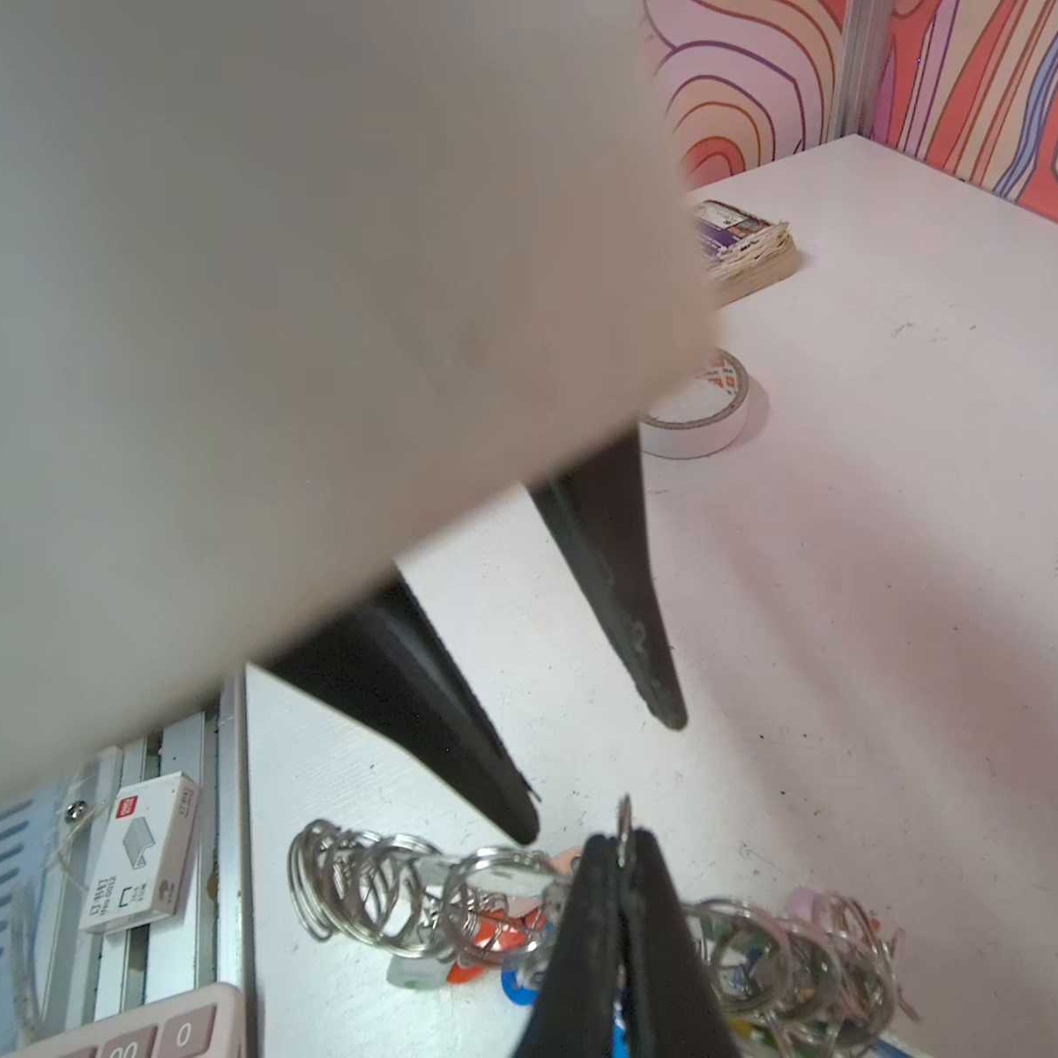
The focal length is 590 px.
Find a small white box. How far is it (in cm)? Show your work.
Position in the image: (136, 887)
Endpoints: (102, 844), (184, 864)
Size in the image = √((184 − 102)² + (864 − 844)²) = 84 px
Actual size ≈ 3.8 cm
Depth = focal length × actual size / size in the image = 590 × 3.8 / 84 = 26.7 cm
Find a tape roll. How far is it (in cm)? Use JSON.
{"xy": [688, 424], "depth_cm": 38.2}
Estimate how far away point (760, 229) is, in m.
0.511
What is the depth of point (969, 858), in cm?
24.0
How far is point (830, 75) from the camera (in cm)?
67.5
